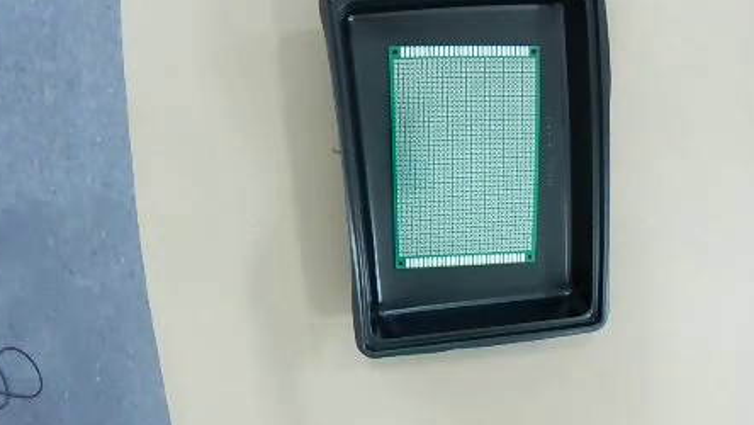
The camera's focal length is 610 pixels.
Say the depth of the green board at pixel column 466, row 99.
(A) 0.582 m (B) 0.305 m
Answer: (B)
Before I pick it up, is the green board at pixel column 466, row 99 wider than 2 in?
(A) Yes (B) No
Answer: (A)
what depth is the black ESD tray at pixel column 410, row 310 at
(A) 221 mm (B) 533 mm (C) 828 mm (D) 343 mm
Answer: (D)
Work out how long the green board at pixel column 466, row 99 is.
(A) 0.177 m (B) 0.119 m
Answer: (B)
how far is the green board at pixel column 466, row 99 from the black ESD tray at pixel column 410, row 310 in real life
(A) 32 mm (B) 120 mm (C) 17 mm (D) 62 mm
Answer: (B)
